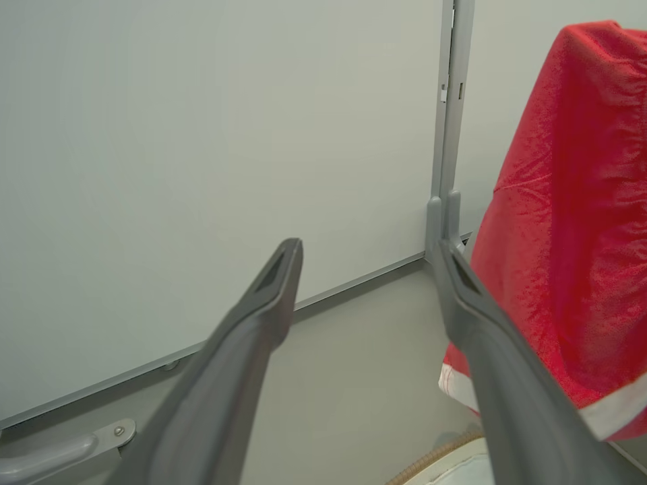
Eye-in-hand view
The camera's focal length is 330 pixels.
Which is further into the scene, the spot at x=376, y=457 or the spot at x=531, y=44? the spot at x=531, y=44
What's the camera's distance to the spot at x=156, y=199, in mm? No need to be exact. 518 millimeters
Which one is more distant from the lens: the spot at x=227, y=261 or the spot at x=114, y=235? the spot at x=227, y=261
